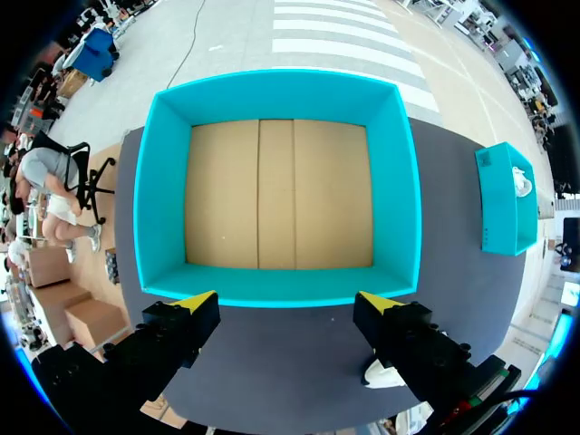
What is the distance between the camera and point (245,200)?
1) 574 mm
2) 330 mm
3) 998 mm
2
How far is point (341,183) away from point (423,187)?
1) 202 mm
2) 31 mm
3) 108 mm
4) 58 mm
1
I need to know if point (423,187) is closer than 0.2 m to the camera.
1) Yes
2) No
2
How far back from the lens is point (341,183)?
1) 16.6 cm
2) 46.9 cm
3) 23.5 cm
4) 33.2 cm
4
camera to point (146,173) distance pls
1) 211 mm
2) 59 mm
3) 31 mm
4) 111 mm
1
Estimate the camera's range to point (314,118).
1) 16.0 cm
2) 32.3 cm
2
